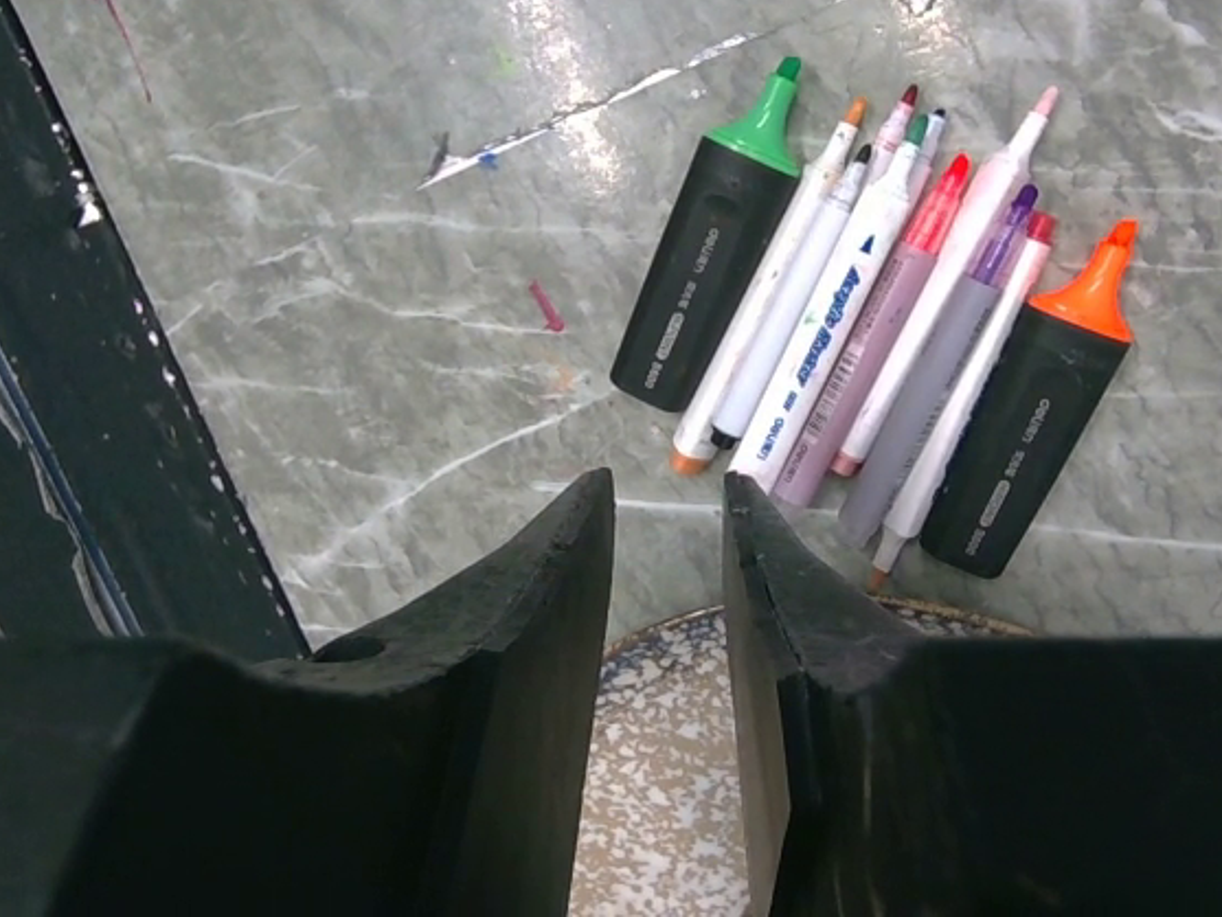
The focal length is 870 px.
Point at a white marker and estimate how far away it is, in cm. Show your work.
Position in the image: (1001, 176)
Opposite edges: (838, 458), (1052, 87)
Apparent size = √((1052 - 838)² + (458 - 87)²) = 428 px
True size ≈ 10.8 cm
Depth = focal length · true size / apparent size = 870 · 10.8 / 428 = 22.0 cm
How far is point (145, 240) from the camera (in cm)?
27.7
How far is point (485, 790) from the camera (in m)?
0.068
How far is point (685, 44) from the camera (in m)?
0.232
